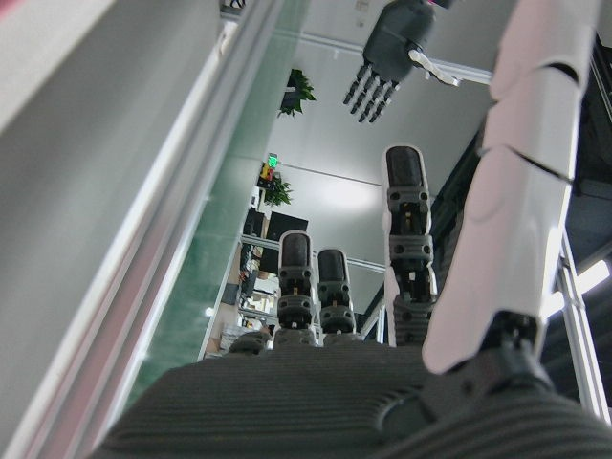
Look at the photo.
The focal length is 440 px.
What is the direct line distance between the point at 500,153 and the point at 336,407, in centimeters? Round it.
6

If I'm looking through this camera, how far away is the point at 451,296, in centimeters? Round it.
8

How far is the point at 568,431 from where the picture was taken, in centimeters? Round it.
6

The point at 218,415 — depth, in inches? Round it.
3

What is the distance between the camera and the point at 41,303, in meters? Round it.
0.60

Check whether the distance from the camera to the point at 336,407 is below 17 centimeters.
Yes.

